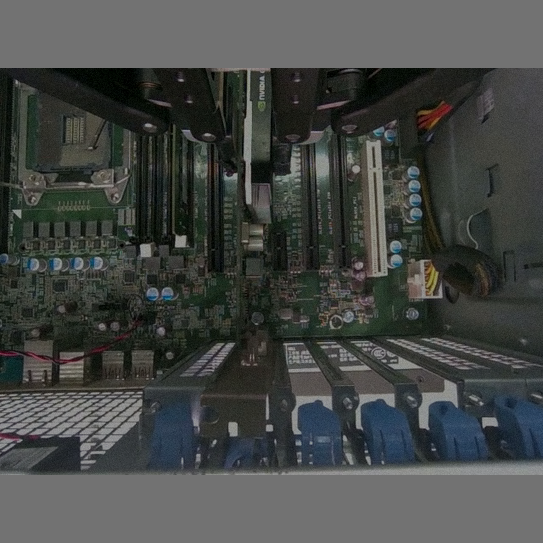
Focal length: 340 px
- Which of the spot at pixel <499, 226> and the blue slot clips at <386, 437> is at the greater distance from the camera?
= spot at pixel <499, 226>
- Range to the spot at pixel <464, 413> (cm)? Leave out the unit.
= 9.7
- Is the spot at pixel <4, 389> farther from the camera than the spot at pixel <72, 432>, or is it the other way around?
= spot at pixel <4, 389>
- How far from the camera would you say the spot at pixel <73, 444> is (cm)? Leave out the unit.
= 8.8
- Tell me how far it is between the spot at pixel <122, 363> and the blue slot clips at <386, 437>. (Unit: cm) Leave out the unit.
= 16.1
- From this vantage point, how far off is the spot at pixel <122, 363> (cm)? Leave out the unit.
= 19.8
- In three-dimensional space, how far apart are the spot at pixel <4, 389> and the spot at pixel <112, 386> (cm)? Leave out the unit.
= 5.8
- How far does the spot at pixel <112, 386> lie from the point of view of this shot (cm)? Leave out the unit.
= 18.0
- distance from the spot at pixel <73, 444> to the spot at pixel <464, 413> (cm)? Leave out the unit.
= 10.9
